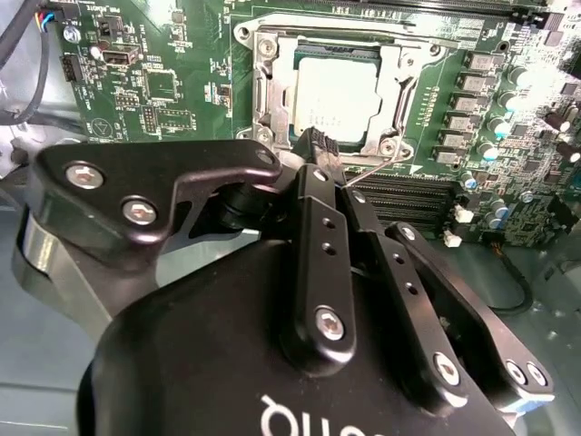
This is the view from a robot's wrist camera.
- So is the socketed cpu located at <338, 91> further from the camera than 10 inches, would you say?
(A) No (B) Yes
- A
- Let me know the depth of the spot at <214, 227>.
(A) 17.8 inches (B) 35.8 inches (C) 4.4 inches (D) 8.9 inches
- C
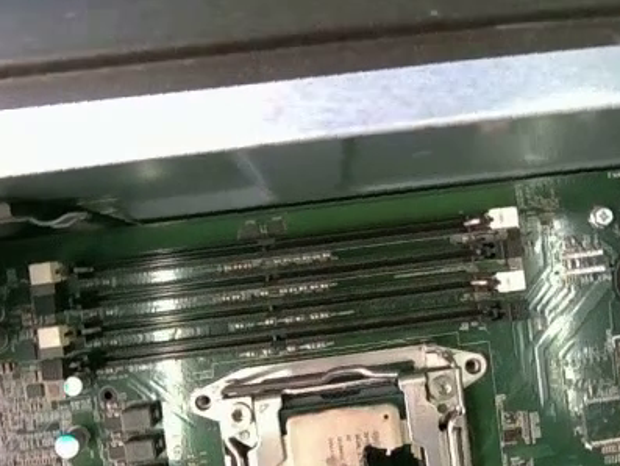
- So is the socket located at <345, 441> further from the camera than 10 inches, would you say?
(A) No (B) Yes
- A
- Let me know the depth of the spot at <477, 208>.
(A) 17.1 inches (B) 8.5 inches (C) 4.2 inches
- B
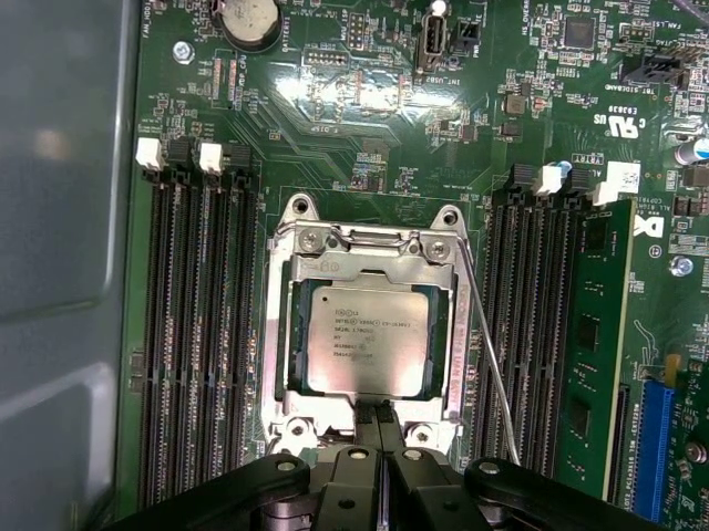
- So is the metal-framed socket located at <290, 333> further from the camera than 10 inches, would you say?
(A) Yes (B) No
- B
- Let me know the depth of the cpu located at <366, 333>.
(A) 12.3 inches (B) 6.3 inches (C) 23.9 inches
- B
